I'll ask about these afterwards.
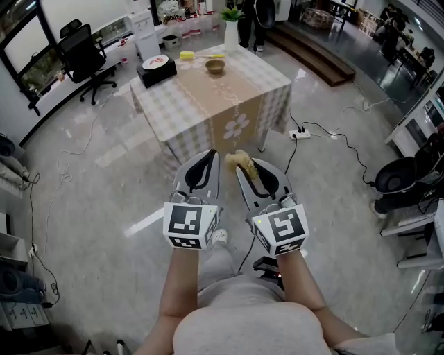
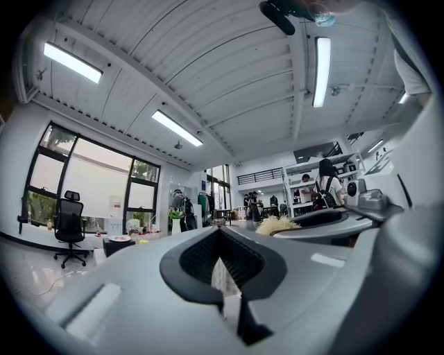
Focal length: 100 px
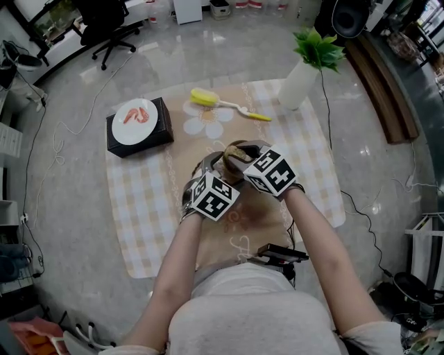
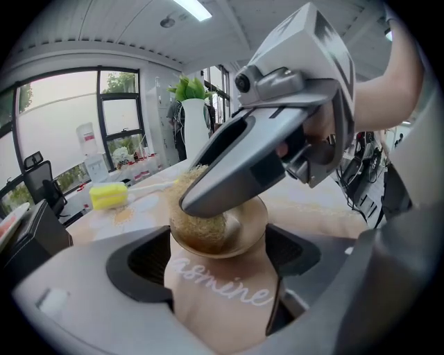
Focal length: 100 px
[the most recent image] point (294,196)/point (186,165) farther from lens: point (186,165)
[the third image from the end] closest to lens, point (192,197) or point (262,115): point (262,115)
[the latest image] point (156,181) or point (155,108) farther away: point (155,108)
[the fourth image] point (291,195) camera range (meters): 0.20
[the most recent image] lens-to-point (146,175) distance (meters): 2.00
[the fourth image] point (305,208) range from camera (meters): 0.16
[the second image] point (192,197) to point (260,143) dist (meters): 3.07
